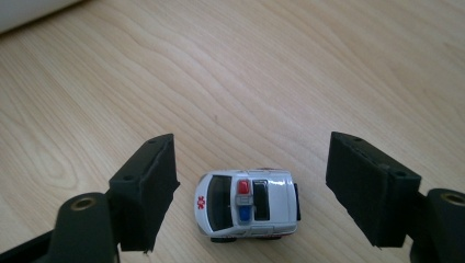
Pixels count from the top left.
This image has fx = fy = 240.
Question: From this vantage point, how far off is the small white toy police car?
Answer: I'd say 127 millimeters.

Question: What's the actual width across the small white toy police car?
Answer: It measures about 36 millimeters.

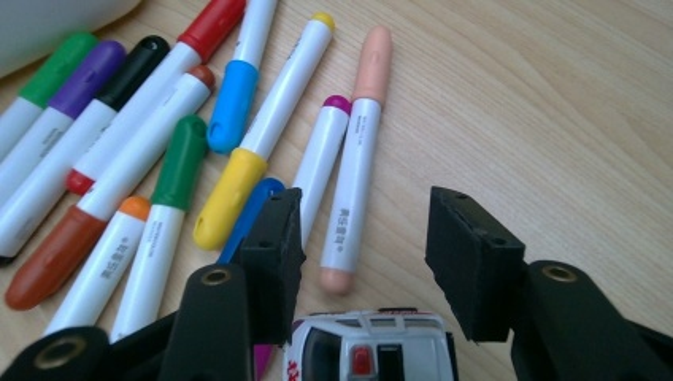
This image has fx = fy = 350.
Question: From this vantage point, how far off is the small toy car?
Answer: I'd say 109 millimeters.

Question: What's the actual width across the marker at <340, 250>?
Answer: It measures about 13 millimeters.

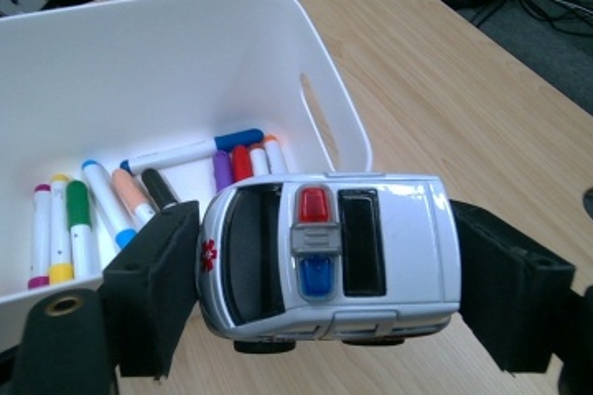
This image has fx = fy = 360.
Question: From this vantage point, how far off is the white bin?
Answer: I'd say 273 millimeters.

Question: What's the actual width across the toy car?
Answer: It measures about 37 millimeters.

